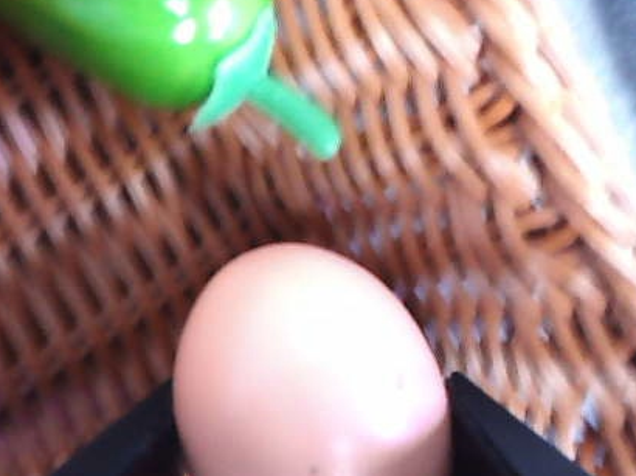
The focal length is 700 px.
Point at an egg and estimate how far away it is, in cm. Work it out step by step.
Pixel: (312, 407)
Opposite edges: (177, 420), (447, 420)
Apparent span = 447 - 177 = 270 px
Actual span ≈ 4.0 cm
Depth = focal length * actual span / apparent span = 700 * 4.0 / 270 = 10.4 cm
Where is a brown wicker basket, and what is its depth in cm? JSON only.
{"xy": [30, 225], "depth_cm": 12.6}
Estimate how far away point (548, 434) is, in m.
0.13
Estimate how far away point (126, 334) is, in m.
0.13
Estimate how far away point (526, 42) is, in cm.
10.1
